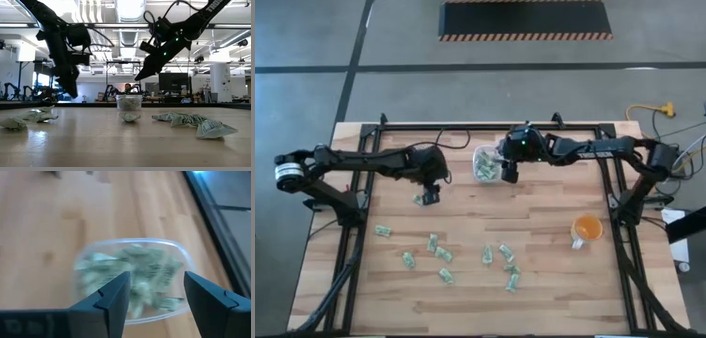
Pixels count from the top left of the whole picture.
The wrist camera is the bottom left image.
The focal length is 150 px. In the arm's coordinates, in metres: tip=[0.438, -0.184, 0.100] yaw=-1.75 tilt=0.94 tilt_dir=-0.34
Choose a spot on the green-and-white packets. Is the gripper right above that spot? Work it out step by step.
Green-and-white packets: pixel (138, 270)
Going straight down, the gripper lands at: (141, 305)
Error right in the image ~ -0.007 m
Error up in the image ~ 0.038 m
Image right, in the arm's axes = (cos(yaw), sin(yaw)) = (cos(-1.75), sin(-1.75)) = (-0.178, -0.984)
Image up, in the arm's axes = (-sin(yaw), cos(yaw)) = (0.984, -0.178)
Move = error right * image right + error up * image up = -0.007 * (-0.178, -0.984) + 0.038 * (0.984, -0.178) = (0.039, 0.000) m
Target = tip + move = (0.438, -0.184) + (0.039, 0.000) = (0.477, -0.184) m
Length of the move = sqrt(0.039**2 + 0.000**2) = 0.039 m
Lined up (within 0.02 m)? 0.039 >= 0.02, so no
